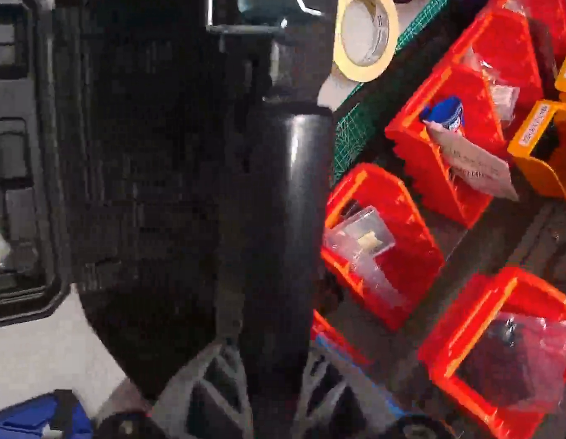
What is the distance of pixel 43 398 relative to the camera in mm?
386

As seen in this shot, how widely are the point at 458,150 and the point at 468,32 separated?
0.145 m

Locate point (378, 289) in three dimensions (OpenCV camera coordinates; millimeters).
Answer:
(97, 69, 405)

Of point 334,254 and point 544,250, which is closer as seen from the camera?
point 334,254

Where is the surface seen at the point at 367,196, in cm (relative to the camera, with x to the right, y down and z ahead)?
(8.8, -2.5, 42.4)

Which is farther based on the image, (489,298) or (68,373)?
(68,373)

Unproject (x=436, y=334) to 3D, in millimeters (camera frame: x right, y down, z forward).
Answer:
(117, 87, 301)

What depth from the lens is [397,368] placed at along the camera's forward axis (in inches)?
17.77

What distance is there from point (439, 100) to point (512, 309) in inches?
9.68

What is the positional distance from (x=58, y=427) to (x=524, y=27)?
2.187 ft

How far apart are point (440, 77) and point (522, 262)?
0.743ft

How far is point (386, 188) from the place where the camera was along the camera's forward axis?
0.393 meters

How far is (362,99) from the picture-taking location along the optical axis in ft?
1.715

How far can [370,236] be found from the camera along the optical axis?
1.452 ft

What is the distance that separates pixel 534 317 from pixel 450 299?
0.183 meters

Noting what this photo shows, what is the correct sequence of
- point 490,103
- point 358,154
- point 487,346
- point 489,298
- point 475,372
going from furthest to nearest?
point 358,154 → point 490,103 → point 475,372 → point 487,346 → point 489,298

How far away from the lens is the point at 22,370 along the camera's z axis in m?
0.370

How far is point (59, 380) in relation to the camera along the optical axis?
0.397m

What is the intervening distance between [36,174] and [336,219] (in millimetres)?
280

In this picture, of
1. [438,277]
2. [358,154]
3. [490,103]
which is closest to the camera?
[490,103]

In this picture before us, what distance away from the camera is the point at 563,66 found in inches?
18.45

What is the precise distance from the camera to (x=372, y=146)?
0.555 metres

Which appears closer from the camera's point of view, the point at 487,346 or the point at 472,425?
the point at 487,346
